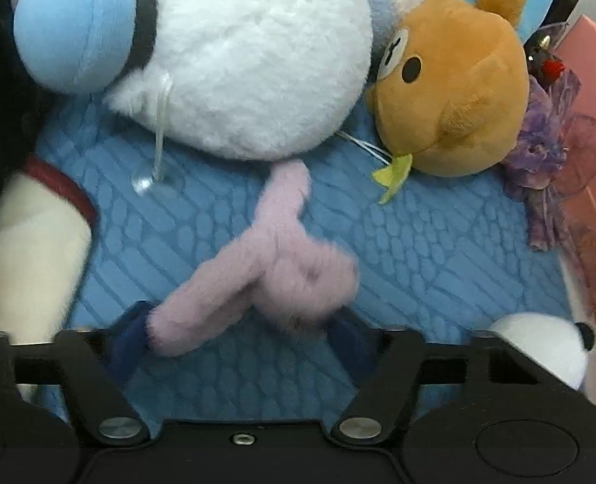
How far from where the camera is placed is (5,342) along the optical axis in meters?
0.080

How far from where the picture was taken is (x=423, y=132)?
0.661 feet

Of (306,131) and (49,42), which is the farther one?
(306,131)

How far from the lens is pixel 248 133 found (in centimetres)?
16.5

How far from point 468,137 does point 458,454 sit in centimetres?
17.4

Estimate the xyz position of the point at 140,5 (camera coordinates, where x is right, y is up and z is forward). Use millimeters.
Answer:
(-55, 87, 124)

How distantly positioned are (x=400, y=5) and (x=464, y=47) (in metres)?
0.060

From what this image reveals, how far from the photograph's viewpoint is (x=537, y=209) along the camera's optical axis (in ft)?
0.906

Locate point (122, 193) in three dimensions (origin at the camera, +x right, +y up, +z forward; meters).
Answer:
(-0.088, 0.024, 0.194)

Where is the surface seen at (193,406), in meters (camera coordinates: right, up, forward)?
(-0.043, -0.070, 0.161)

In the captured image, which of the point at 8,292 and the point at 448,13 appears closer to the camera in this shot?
the point at 8,292

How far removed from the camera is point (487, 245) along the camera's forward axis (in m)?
0.254

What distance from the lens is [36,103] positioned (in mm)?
174

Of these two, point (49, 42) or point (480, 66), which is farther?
point (480, 66)

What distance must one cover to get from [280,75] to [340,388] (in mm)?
138

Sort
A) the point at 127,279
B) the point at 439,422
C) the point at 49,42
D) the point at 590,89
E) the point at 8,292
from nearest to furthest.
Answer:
the point at 439,422 → the point at 49,42 → the point at 8,292 → the point at 127,279 → the point at 590,89

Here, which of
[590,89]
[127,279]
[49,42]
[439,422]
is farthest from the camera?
[590,89]

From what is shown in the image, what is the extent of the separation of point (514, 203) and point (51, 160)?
1.027 feet

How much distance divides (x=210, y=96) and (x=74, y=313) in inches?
4.37

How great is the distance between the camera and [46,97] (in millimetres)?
184

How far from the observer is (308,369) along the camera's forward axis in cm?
18.2

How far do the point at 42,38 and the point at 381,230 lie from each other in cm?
19.4

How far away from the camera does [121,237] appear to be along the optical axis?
0.608ft
